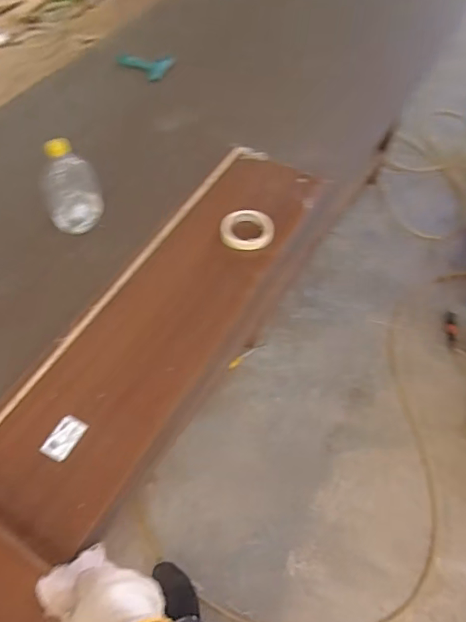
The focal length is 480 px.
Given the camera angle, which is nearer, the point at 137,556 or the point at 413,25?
the point at 137,556

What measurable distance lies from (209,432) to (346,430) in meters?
0.41

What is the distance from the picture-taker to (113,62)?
1.32 m

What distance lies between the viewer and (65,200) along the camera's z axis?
3.092 feet

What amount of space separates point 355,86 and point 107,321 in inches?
55.10

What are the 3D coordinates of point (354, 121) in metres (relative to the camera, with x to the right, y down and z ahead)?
(0.453, -0.709, 1.802)

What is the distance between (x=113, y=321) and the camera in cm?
84.6

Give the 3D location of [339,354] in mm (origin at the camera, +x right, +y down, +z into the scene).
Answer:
(343, 140, 1552)

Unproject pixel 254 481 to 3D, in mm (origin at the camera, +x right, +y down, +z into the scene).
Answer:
(60, 477, 1351)

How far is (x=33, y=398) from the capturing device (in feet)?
2.55

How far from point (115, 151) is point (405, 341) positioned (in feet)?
3.56

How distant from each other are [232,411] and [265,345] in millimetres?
245

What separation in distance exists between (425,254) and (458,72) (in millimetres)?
1225

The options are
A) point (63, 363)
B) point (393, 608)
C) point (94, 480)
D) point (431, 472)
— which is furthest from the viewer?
point (431, 472)

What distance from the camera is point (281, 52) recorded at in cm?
141.3

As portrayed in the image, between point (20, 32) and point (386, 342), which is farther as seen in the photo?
point (20, 32)

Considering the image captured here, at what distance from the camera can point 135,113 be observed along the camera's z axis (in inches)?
47.61

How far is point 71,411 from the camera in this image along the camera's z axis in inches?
30.25

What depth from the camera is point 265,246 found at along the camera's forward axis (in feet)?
3.10

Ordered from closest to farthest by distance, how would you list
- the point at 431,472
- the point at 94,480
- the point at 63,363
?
the point at 94,480, the point at 63,363, the point at 431,472

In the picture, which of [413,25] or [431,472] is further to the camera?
[413,25]

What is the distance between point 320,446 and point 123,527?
59.1cm

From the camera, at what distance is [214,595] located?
118.3 centimetres
